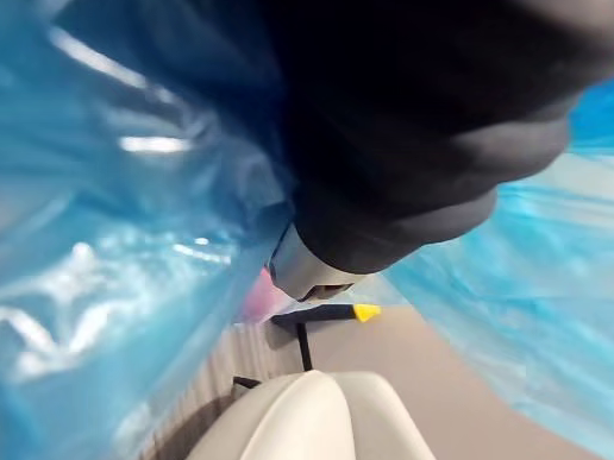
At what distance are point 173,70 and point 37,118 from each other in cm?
4.4

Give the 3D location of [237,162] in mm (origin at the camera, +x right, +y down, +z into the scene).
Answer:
(-22, -21, 114)

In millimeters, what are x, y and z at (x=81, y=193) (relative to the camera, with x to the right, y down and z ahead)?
(-73, -12, 116)

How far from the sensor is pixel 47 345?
0.376 ft

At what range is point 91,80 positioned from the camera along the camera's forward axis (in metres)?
0.10

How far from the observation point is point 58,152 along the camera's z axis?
4.37 inches

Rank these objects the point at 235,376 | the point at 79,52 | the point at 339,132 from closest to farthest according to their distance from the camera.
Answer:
the point at 339,132
the point at 79,52
the point at 235,376

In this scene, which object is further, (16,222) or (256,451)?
(256,451)

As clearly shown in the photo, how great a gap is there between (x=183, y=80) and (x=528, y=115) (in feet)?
0.29

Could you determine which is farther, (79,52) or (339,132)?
(79,52)

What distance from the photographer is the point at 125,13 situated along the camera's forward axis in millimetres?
96

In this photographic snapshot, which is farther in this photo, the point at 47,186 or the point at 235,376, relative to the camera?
the point at 235,376

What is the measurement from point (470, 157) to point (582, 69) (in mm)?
18

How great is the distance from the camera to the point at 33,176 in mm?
109

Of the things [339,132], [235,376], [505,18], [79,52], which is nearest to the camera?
[505,18]

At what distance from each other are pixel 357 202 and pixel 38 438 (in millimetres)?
129

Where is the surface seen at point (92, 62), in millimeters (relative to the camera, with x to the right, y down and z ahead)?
(-62, -49, 104)

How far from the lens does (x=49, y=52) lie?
0.10 meters

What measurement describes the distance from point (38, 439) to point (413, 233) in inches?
5.33

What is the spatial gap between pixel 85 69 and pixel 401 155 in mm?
97

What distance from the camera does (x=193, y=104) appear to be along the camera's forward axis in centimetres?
10.7

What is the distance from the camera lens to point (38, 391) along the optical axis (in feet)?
0.38

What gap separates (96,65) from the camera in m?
0.10
